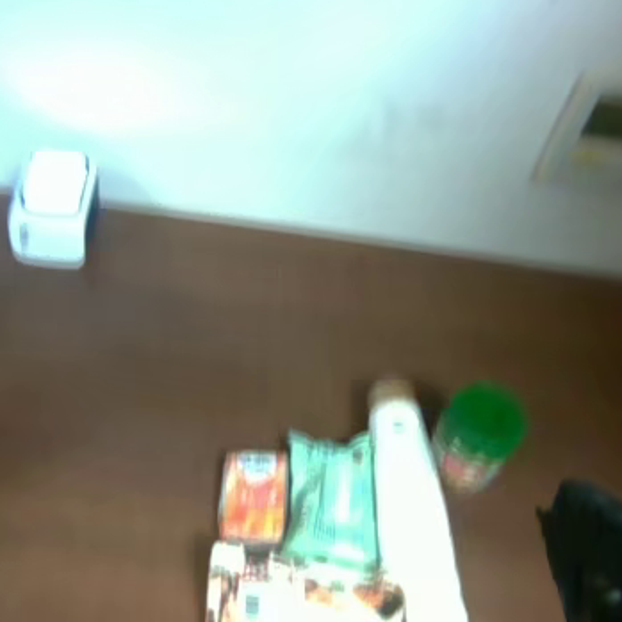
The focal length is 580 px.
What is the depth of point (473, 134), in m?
0.692
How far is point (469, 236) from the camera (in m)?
0.789
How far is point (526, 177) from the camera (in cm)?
72.1
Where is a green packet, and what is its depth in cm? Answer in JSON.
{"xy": [330, 539], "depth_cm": 46.5}
